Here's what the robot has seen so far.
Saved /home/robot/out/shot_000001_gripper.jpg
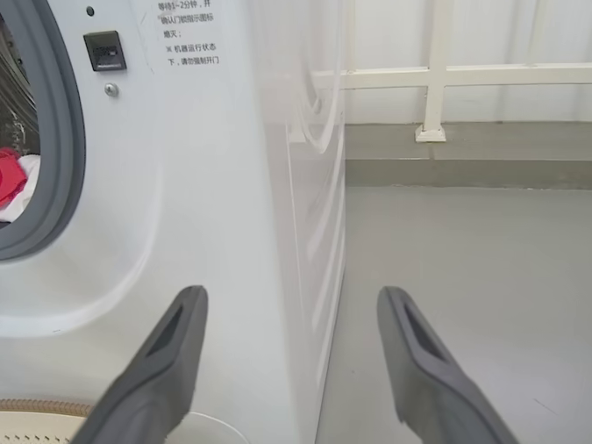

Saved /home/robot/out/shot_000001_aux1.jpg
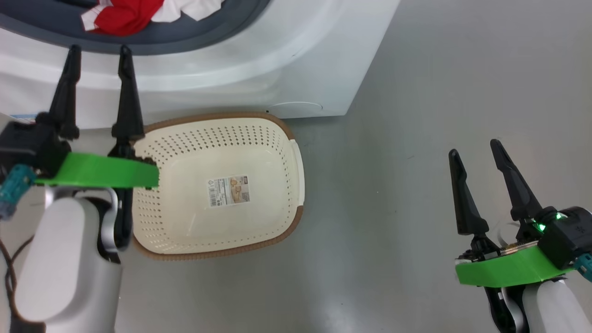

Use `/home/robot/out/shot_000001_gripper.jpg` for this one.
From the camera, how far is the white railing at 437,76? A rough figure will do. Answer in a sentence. Relative to the camera, the white railing at 437,76 sits at a depth of 44 inches.
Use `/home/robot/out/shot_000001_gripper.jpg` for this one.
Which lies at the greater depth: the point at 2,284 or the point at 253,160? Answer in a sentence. Between the point at 2,284 and the point at 253,160, the one lying at greater depth is the point at 2,284.
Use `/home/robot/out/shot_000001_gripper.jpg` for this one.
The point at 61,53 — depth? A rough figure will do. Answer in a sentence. The camera is separated from the point at 61,53 by 11 inches.
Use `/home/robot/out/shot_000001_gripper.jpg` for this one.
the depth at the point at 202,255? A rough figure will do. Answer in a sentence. The estimated depth of the point at 202,255 from the camera is 12 inches.
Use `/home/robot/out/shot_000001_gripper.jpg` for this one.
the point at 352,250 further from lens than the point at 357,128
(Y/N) N
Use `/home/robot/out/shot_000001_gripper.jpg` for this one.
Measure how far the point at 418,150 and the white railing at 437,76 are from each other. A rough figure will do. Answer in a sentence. The direct distance between the point at 418,150 and the white railing at 437,76 works out to 7 inches.
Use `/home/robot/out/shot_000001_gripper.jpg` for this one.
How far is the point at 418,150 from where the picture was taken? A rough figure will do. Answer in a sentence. The distance between the lens and the point at 418,150 is 44 inches.
